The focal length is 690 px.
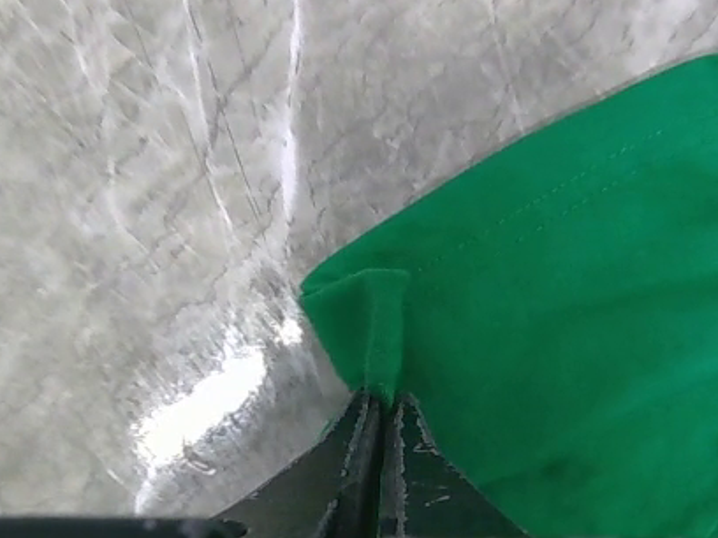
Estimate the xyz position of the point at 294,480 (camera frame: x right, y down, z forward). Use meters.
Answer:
(-0.009, 0.029, 0.093)

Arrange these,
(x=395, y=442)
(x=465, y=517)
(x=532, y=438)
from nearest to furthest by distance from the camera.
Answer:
(x=465, y=517) → (x=395, y=442) → (x=532, y=438)

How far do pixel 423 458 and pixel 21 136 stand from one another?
0.13 metres

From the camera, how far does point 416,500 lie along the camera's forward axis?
84 millimetres

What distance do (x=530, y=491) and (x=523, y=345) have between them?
1.46 inches

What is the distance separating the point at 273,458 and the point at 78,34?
0.11m

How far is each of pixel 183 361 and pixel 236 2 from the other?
3.40 inches

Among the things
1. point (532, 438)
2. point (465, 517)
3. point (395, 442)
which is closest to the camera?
point (465, 517)

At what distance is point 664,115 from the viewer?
0.17 meters

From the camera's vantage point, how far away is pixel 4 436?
17.0 centimetres

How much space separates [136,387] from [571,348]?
4.21 inches

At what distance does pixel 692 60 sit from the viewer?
0.17 metres

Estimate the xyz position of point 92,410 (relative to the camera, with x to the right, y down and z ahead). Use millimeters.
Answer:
(-64, 35, 170)

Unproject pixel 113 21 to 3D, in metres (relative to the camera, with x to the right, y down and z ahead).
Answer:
(-0.057, -0.058, 0.171)

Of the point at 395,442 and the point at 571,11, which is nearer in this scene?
the point at 395,442

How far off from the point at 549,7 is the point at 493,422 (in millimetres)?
103

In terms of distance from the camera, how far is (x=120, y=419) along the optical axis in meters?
0.17

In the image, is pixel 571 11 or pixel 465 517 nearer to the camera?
pixel 465 517

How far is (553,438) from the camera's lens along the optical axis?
16.6 cm

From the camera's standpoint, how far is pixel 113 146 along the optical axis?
0.559 ft

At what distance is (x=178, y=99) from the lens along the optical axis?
170 millimetres

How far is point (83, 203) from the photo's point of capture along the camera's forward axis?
0.559 ft
